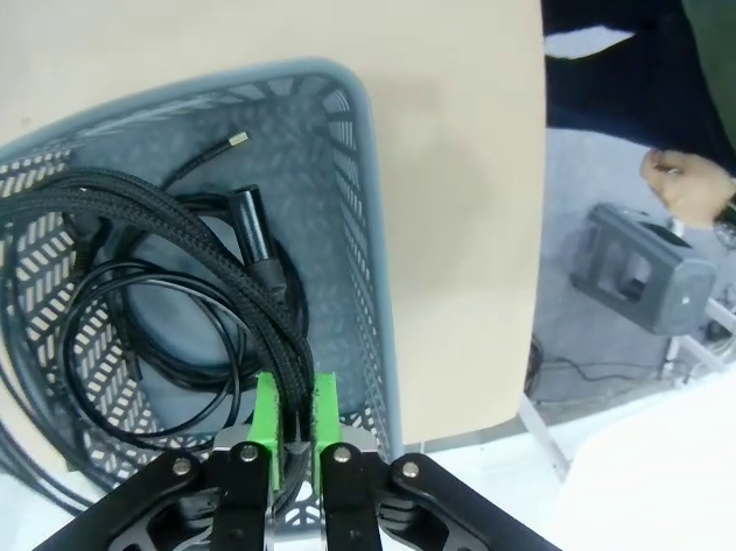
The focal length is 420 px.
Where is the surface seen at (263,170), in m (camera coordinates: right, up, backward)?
(-0.073, 0.073, -0.285)

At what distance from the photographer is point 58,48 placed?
8.74 inches

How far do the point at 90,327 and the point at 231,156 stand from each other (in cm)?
16.6

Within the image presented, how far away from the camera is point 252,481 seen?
0.085m

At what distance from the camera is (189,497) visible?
3.22 inches

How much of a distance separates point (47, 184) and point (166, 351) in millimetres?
249

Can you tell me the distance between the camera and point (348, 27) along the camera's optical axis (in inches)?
10.22

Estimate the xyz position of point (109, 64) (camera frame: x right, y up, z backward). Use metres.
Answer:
(-0.185, 0.153, -0.238)

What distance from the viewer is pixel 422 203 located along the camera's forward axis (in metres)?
0.318

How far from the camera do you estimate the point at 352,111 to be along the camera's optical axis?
0.552ft

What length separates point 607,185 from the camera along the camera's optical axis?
4.121 ft

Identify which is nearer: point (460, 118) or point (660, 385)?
point (460, 118)

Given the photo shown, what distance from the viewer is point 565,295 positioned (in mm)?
1411

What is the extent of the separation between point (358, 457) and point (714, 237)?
78.02 inches

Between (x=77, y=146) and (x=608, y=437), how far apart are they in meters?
0.654

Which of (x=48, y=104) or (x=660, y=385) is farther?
(x=660, y=385)

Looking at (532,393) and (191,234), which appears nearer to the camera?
(191,234)
